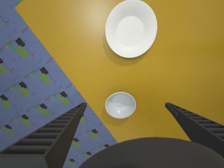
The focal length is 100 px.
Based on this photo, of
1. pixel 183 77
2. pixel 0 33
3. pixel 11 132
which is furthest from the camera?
pixel 11 132

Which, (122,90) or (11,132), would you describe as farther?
(11,132)

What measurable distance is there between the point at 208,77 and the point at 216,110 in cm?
16.0

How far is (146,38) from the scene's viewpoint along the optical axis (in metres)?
0.287

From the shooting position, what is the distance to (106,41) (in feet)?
0.983

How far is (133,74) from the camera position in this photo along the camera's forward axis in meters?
0.336

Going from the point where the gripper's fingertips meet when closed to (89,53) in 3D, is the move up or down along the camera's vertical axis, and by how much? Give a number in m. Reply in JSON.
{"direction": "up", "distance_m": 0.127}

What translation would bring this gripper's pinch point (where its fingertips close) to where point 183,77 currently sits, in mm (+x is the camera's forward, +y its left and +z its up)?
(203, -232, 52)

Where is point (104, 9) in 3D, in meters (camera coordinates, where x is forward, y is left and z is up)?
(0.271, 0.020, 0.208)

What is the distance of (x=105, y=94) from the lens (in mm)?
363

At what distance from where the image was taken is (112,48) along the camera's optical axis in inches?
11.37

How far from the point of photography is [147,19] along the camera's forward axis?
0.269 metres

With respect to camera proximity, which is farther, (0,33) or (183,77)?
(0,33)

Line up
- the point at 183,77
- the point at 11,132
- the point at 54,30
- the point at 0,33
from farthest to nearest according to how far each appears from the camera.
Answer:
the point at 11,132
the point at 0,33
the point at 183,77
the point at 54,30

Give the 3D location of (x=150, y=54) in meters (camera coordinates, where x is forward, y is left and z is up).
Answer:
(0.312, -0.125, 0.095)

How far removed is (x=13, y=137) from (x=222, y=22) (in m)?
2.435

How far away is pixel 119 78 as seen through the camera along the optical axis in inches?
13.39

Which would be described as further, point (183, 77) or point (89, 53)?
point (183, 77)

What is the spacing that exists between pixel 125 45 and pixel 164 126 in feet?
1.218

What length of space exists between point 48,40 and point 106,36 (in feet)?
0.593

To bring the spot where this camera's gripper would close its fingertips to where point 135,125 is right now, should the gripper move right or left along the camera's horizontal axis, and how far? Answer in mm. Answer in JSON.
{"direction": "right", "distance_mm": 80}

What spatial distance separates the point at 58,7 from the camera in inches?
10.60

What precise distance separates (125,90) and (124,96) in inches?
0.90

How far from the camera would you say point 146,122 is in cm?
40.6

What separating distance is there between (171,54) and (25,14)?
45.1 cm

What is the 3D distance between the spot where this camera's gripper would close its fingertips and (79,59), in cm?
24.9

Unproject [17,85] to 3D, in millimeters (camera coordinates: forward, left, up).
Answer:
(1195, 1165, -24)
